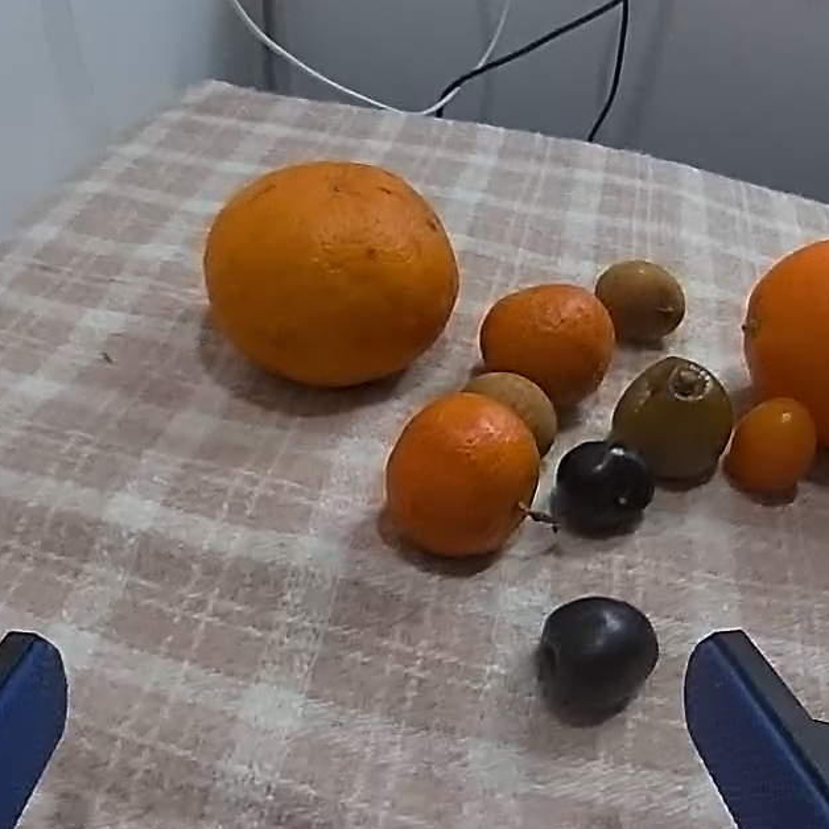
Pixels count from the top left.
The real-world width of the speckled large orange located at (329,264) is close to 2.7 inches.
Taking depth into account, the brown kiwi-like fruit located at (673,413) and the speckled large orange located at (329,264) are 3.9 inches apart.
